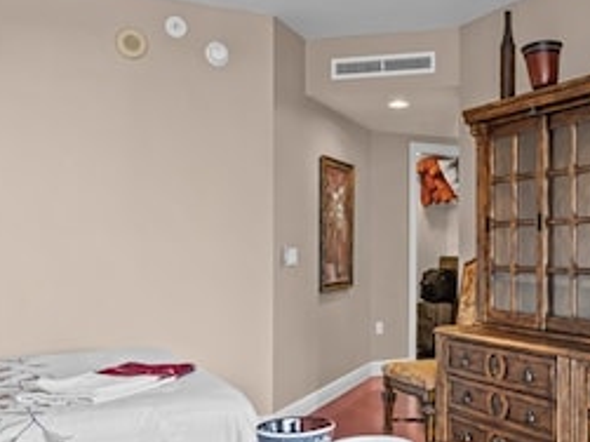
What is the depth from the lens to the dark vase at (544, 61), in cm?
334.2
